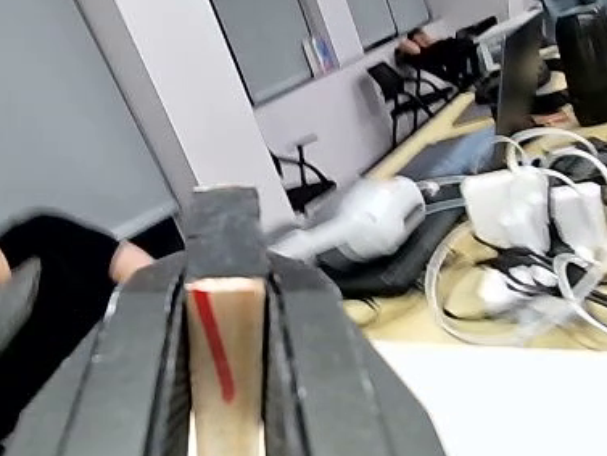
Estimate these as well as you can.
In this photo, of the spot at pixel <248, 348> and the spot at pixel <116, 0>, the more distant one is the spot at pixel <116, 0>.
Comparing the spot at pixel <92, 23> with the spot at pixel <86, 353>, the nearer to the camera is the spot at pixel <86, 353>.
In this image, the depth of the spot at pixel <596, 323> is roughly 17.1 inches.
Looking through the camera, the spot at pixel <580, 97> is about 39.6 inches away.
Between the spot at pixel <248, 348> and the spot at pixel <86, 353>, the distance is 1.1 inches.
A straight line from the spot at pixel <580, 97> to the spot at pixel <337, 223> would be 24.4 inches long.
